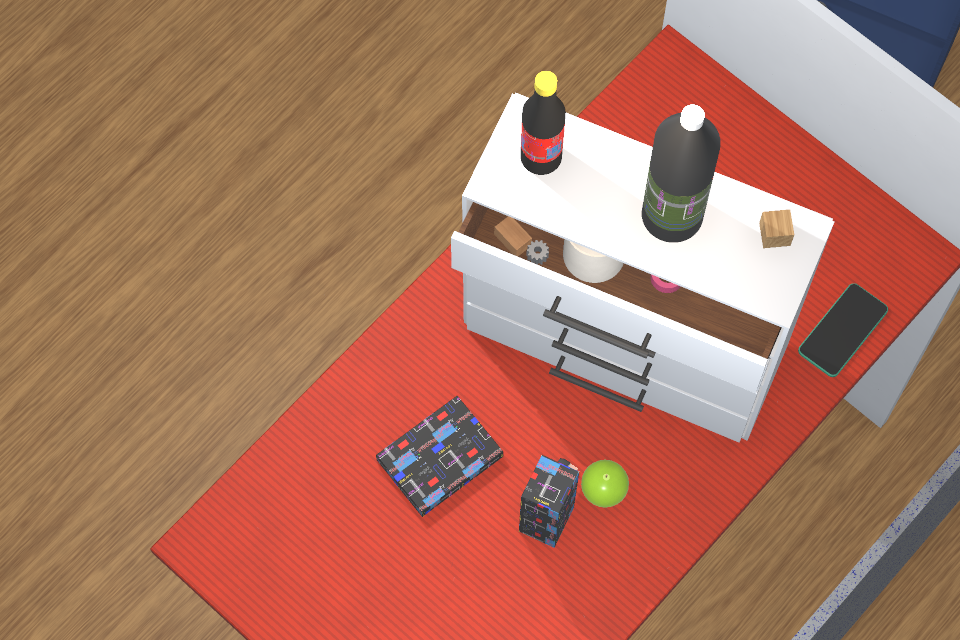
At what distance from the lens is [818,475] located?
436.7 centimetres

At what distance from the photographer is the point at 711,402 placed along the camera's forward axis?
3354mm

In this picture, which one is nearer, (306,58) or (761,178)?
(761,178)

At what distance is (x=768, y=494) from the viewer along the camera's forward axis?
14.280 ft

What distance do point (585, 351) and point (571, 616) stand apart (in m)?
0.41

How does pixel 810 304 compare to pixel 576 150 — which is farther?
pixel 810 304

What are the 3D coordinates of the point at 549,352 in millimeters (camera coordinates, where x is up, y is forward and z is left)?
(-52, 3463, -111)

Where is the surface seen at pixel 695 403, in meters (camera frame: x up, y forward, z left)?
(-0.131, 3.388, -0.338)

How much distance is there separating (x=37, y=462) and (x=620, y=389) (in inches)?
57.00

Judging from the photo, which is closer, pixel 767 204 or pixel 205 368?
pixel 767 204

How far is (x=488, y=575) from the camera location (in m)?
3.39

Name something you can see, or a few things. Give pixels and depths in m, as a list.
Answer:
- phone [843,330]: 3.532 m

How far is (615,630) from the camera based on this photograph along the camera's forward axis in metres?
3.36

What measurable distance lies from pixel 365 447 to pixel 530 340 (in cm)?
31.5

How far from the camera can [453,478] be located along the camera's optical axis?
341.7 cm

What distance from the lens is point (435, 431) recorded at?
344.6 cm

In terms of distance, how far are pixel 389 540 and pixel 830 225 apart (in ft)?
2.86

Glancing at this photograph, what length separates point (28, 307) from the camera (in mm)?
4497
